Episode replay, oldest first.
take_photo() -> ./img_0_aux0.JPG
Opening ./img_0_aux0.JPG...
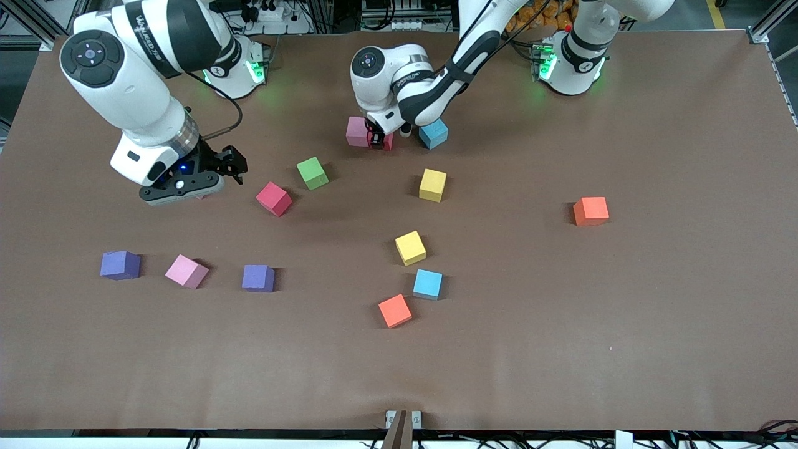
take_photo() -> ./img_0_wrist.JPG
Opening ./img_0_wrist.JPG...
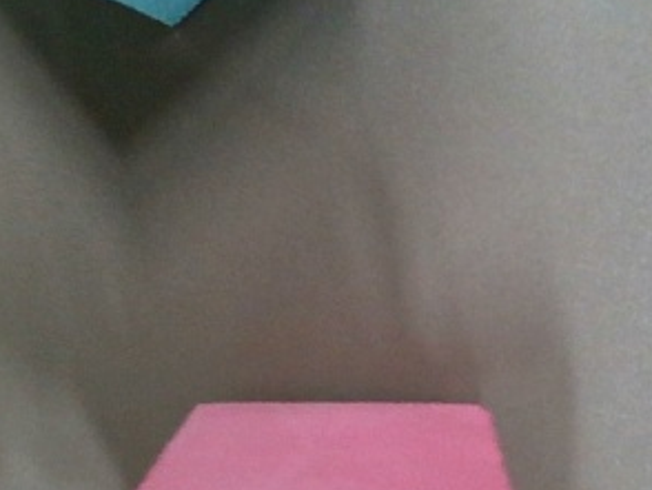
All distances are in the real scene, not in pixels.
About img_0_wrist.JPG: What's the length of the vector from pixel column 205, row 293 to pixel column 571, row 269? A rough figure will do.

About 0.08 metres

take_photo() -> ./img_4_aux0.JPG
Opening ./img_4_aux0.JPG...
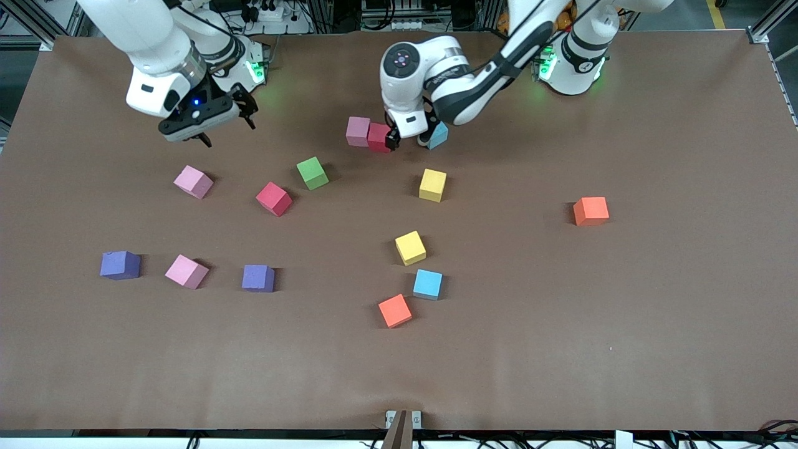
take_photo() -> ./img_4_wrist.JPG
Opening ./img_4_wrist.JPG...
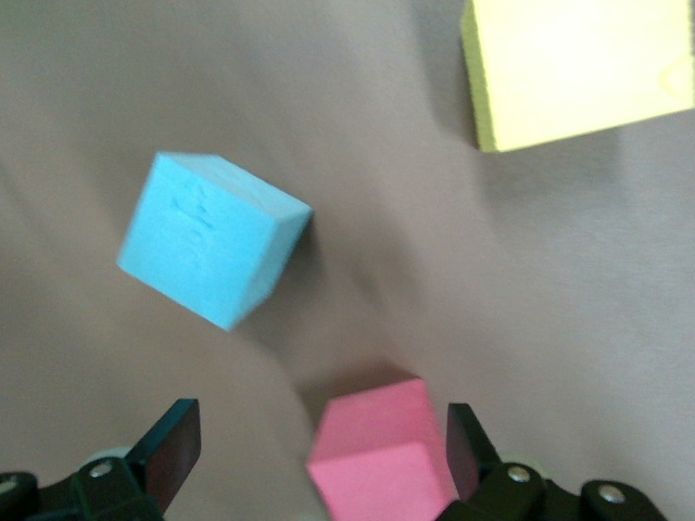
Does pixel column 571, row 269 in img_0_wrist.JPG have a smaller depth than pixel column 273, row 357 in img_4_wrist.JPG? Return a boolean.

True

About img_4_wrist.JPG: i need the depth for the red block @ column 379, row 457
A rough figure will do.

About 0.20 metres

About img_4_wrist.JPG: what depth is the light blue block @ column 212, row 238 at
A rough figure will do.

About 0.19 metres

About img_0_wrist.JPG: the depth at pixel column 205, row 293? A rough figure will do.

About 0.18 metres

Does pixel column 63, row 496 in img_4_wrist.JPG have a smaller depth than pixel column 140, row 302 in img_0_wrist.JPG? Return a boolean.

True

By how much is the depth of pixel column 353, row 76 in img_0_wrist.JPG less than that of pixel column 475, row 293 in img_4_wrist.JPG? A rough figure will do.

0.06 metres

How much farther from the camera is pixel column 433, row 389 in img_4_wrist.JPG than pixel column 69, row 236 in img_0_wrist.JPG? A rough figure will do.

0.06 metres

